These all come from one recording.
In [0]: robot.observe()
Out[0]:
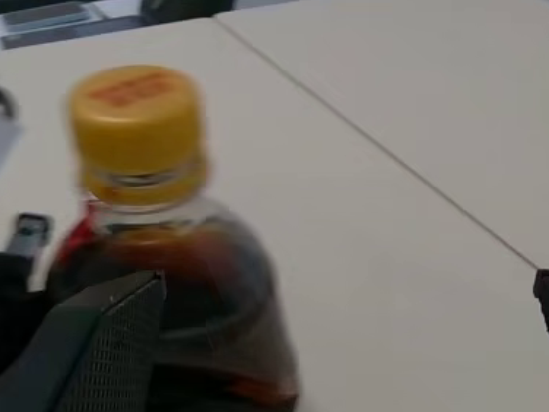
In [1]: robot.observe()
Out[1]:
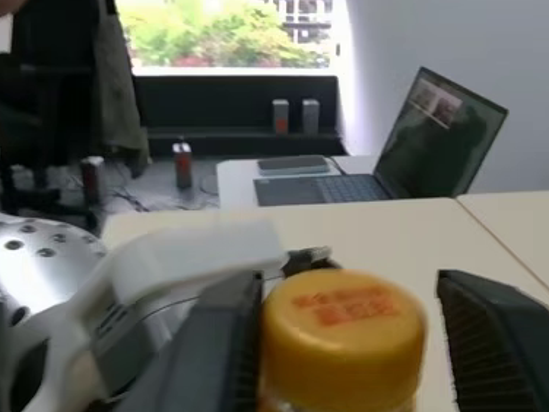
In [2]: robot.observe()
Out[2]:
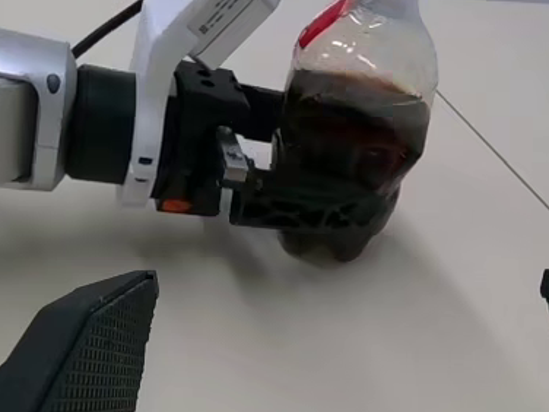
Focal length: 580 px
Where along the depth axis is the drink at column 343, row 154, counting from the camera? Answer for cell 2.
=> Roughly 27.0 cm.
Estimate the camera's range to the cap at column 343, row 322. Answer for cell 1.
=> Close to 8.3 cm.
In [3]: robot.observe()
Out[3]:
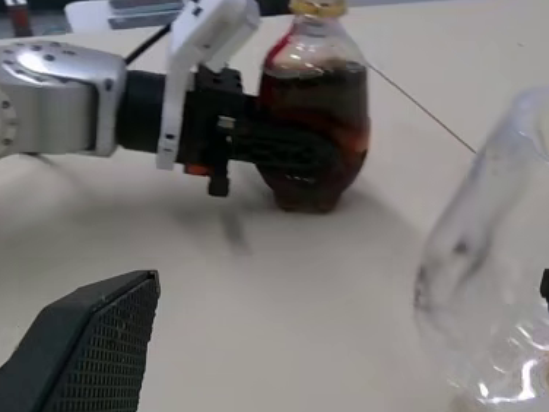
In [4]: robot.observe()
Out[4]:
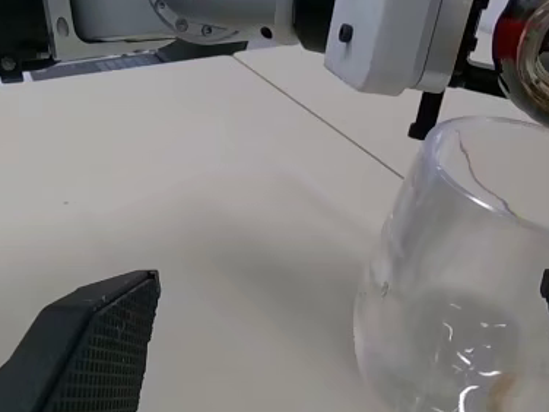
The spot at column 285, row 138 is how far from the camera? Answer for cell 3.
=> I'd estimate 36.9 cm.
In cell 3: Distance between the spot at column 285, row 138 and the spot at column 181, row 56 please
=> Estimated: 8.1 cm.
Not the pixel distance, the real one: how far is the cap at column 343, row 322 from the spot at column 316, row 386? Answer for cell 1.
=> 1.0 cm or so.
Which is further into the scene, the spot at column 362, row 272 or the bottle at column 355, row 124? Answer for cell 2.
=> The spot at column 362, row 272, I'd say.
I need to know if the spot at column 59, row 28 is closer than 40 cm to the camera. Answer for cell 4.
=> Yes.
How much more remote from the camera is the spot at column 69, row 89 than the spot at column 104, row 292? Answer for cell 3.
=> Looks like 25.6 cm.
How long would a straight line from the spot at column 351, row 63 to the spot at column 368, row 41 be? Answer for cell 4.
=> About 1.3 cm.
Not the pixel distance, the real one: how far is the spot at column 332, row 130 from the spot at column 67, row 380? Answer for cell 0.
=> Estimated: 41.1 cm.
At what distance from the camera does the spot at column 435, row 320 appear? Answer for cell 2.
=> It's about 29.1 cm away.
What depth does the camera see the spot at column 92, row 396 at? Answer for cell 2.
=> Around 7.2 cm.
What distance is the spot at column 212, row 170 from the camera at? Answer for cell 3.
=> About 37.6 cm.
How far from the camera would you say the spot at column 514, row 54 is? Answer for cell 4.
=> Depth: 16.6 cm.
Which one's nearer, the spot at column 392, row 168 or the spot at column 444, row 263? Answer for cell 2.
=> The nearer one is the spot at column 392, row 168.
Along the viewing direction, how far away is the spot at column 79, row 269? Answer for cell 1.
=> 22.7 cm, roughly.
